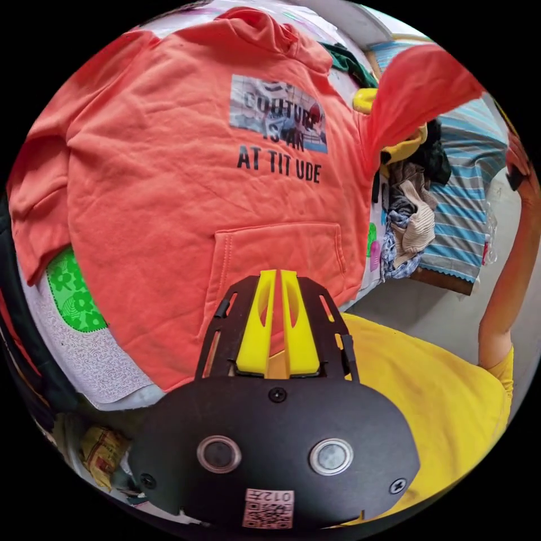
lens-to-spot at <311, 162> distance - 30.4 cm.
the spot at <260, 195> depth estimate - 25.8 cm.
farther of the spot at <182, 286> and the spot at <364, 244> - The spot at <364, 244>.
